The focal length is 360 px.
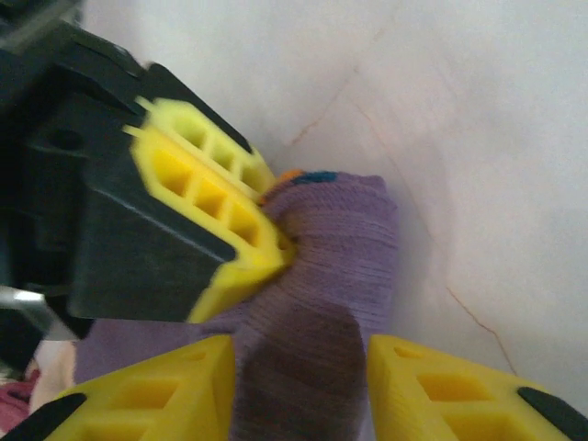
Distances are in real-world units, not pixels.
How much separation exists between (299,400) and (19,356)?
122 millimetres

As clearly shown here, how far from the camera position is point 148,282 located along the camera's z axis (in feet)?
0.296

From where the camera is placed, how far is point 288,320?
9.3 cm

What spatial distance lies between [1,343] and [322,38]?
168 millimetres

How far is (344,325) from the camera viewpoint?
93 millimetres

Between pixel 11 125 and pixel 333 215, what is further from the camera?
pixel 333 215

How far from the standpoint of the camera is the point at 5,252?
3.46 inches

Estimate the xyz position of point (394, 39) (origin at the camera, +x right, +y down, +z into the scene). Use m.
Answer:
(0.034, -0.061, 0.122)

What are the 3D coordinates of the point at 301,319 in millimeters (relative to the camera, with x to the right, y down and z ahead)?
(2, 25, 92)

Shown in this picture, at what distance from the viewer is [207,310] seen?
0.100 meters

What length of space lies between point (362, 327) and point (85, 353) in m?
0.200

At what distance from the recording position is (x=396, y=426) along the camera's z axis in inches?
2.72

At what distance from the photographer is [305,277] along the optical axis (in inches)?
3.77

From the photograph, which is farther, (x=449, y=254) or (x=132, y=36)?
(x=132, y=36)

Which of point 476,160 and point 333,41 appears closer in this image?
point 476,160

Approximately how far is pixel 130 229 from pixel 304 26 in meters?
0.113

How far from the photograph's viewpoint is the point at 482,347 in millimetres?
99

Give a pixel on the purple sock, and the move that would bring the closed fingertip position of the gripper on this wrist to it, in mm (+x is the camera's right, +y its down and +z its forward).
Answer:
(322, 276), offset (6, -20, 1)
